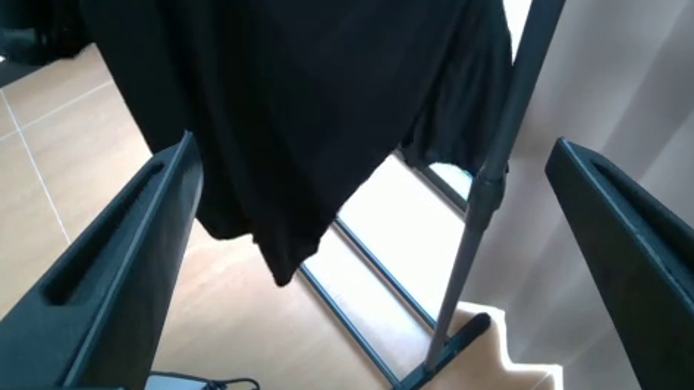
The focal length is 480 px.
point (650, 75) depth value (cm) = 48.1
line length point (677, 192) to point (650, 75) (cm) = 15.5
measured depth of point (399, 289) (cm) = 120.5
